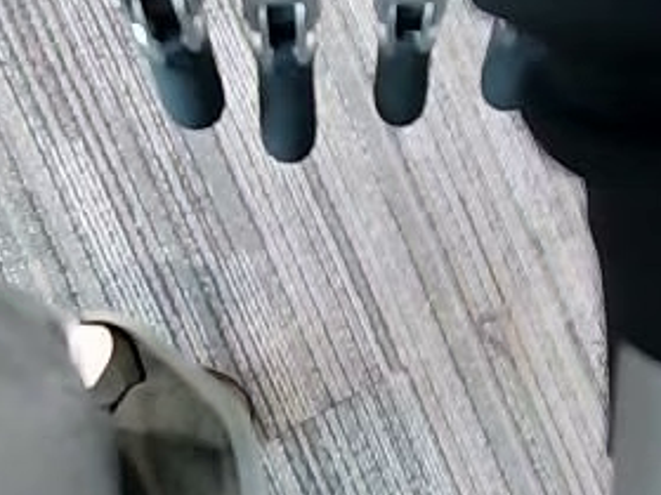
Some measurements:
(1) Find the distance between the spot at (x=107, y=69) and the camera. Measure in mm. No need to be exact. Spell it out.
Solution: Three hundred ninety-six millimetres
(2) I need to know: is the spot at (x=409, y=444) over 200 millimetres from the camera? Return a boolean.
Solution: True
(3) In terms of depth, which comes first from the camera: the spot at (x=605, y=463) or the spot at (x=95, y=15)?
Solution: The spot at (x=95, y=15)
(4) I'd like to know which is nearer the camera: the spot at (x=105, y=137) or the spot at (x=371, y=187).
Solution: The spot at (x=105, y=137)
